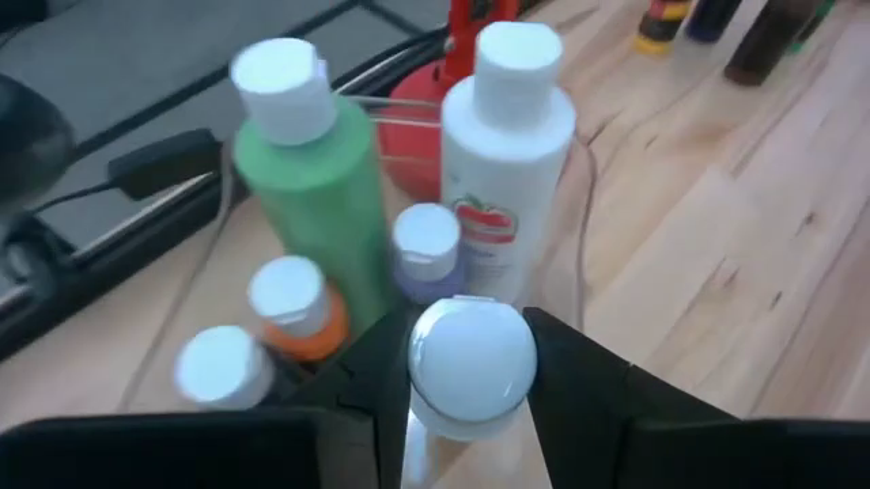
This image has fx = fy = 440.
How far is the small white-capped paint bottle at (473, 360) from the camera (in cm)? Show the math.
True span ≈ 2.9 cm
Endpoints: (473, 296), (473, 439)
Span in the image = 439 - 296 = 143 px
Depth = focal length · true span / span in the image = 440 · 2.9 / 143 = 8.9 cm
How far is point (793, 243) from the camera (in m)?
0.292
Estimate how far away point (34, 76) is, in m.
1.754
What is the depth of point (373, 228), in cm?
18.5
